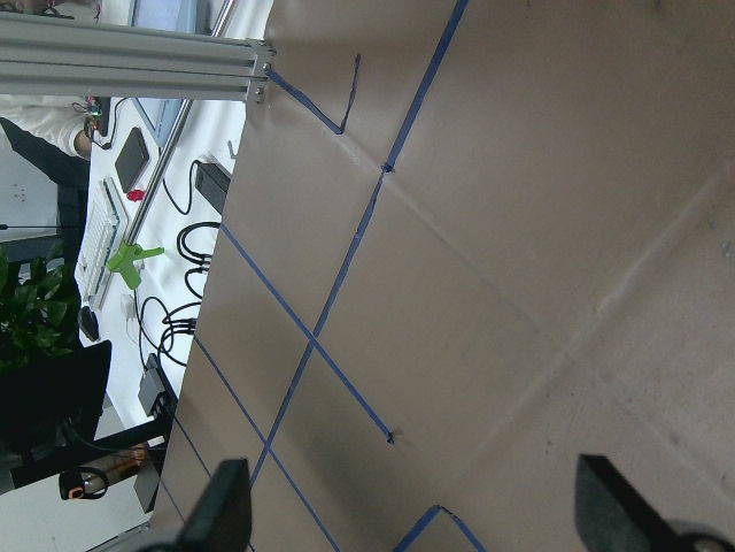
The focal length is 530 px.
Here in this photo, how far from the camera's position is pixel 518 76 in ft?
1.341

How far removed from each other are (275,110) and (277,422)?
0.433 m

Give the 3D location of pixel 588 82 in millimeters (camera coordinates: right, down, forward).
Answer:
(151, -134, 374)

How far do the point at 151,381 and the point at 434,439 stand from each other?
0.904m

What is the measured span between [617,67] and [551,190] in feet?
0.310

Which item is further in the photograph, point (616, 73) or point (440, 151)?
point (440, 151)

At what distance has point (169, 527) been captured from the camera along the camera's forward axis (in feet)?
3.984

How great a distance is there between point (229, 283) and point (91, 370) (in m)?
0.461

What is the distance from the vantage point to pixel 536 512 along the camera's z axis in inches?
18.76

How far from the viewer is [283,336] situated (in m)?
0.713

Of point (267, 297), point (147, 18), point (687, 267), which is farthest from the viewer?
point (147, 18)

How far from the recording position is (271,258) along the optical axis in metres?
0.696

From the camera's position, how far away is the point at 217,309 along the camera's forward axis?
0.832 m

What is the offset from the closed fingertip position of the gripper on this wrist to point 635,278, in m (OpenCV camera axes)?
(0.175, -0.056, 0.218)

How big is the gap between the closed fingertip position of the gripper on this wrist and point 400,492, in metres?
0.485

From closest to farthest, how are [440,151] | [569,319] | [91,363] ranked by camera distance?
[569,319]
[440,151]
[91,363]

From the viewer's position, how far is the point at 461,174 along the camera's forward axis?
1.519ft

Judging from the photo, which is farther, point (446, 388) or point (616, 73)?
point (446, 388)

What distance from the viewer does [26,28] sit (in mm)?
441

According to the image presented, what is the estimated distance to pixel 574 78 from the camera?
0.379 meters

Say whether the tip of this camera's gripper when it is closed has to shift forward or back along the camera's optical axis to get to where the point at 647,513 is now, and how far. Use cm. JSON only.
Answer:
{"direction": "back", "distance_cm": 4.6}

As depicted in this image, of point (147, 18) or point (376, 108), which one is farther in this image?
point (147, 18)

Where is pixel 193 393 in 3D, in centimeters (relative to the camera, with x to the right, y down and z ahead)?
(-32.8, 22.0, 96.7)

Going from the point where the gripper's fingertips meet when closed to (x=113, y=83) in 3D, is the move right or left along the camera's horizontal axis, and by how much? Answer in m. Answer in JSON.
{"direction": "left", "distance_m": 0.261}

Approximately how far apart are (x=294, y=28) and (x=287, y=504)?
2.145ft

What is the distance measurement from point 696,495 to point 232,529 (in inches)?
14.75

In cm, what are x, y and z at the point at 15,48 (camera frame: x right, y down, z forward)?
(-30.1, -18.8, 44.2)
